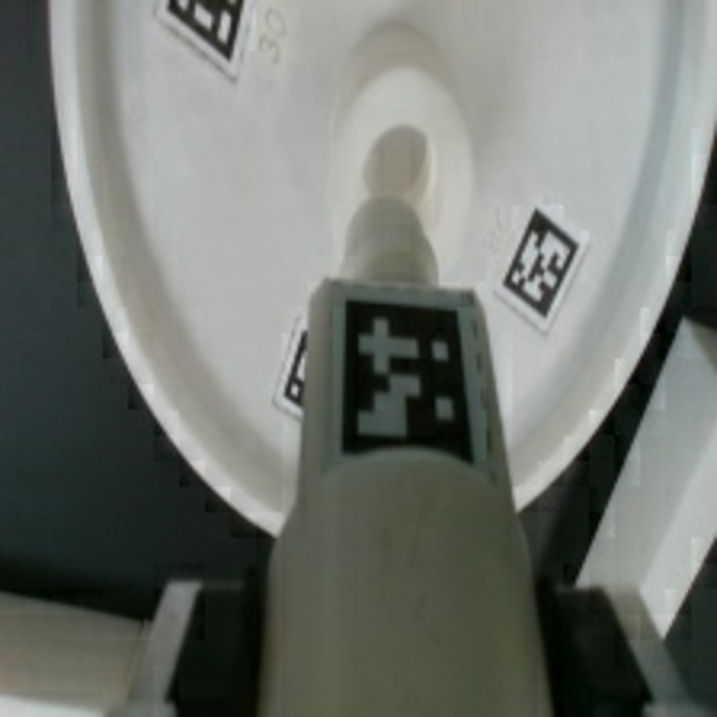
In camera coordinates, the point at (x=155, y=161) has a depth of 0.170 m.
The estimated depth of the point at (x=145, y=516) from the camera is 0.228 m.
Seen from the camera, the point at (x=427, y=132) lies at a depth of 0.148 m.
